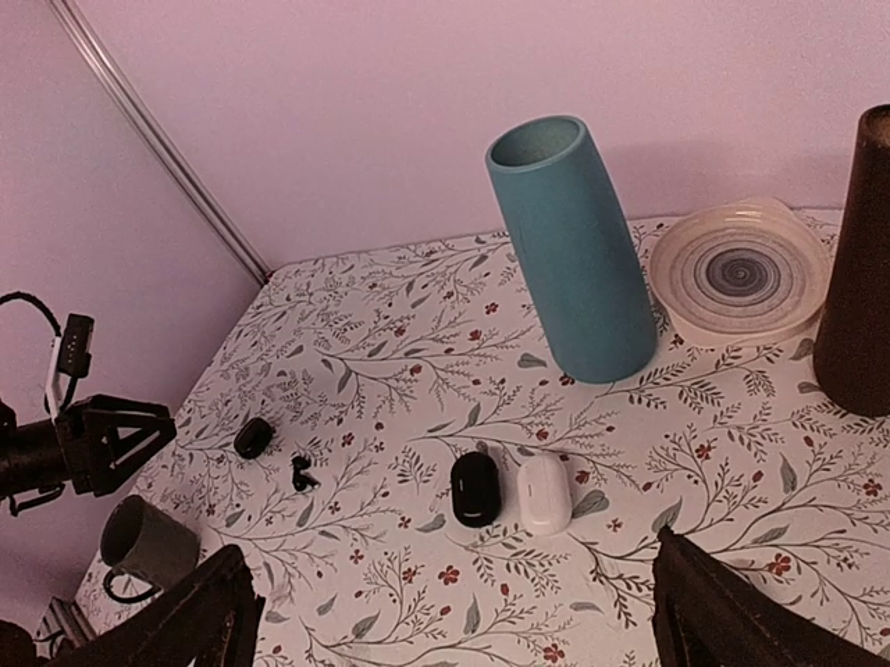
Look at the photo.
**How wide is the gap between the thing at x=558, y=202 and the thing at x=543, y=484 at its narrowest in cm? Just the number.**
7

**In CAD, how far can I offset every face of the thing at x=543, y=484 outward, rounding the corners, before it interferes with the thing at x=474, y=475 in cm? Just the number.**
2

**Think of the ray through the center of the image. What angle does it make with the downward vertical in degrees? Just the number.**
51

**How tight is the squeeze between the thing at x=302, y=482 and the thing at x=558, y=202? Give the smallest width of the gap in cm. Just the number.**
27

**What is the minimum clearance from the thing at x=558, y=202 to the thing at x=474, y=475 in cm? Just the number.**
10

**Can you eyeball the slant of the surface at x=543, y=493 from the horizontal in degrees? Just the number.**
5

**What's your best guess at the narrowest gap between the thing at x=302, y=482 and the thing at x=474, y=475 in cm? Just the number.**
17

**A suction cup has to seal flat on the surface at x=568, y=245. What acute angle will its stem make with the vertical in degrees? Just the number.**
87

